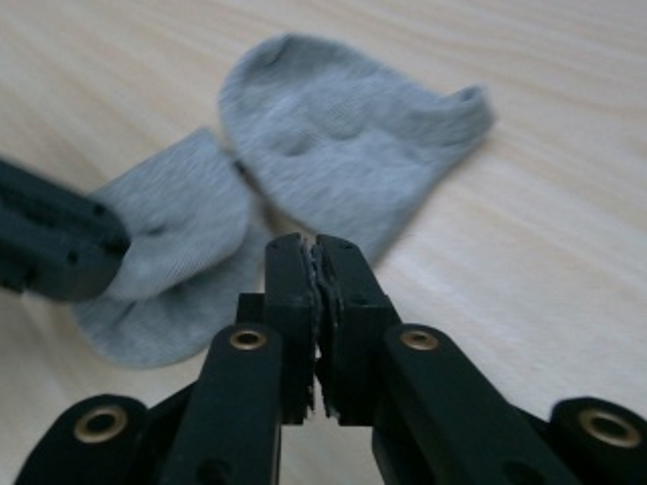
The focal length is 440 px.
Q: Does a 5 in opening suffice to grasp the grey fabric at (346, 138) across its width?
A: yes
